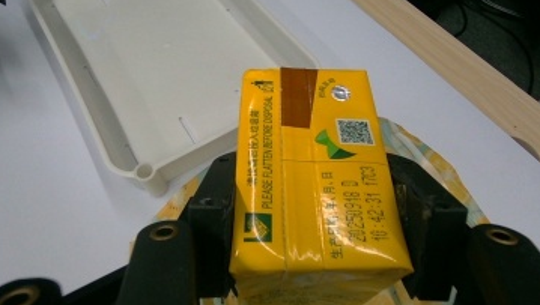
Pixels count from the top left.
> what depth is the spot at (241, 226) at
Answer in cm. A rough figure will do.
roughly 8 centimetres
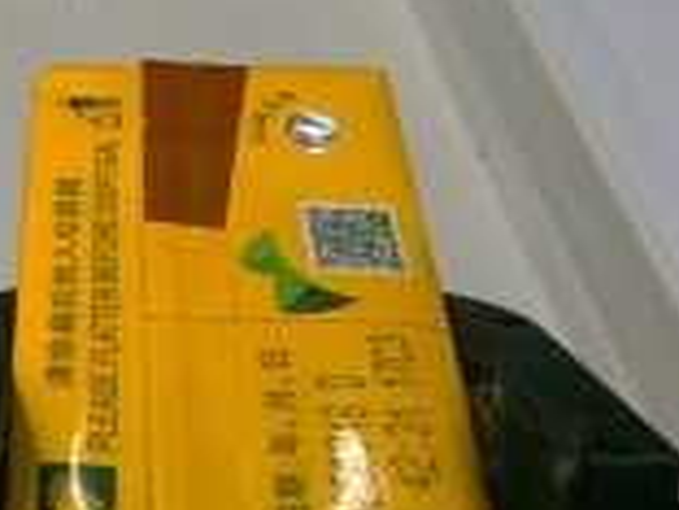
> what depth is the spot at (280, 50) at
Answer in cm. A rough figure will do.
roughly 35 centimetres
